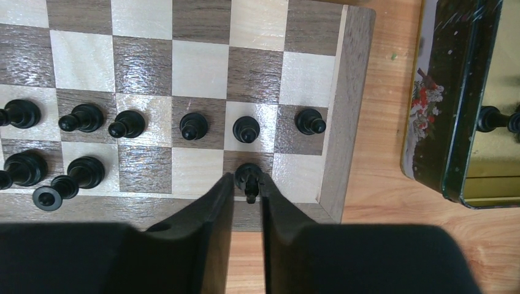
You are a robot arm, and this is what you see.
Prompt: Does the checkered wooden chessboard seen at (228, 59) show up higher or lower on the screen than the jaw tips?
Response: Higher.

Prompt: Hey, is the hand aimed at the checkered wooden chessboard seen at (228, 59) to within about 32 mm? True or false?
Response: False.

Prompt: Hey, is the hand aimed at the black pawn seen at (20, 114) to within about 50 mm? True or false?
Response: False.

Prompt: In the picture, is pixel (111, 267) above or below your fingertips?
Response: Below.

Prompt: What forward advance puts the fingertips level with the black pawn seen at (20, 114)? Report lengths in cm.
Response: 1.7 cm.

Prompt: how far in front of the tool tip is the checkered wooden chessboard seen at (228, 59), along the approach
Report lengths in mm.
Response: 50 mm.

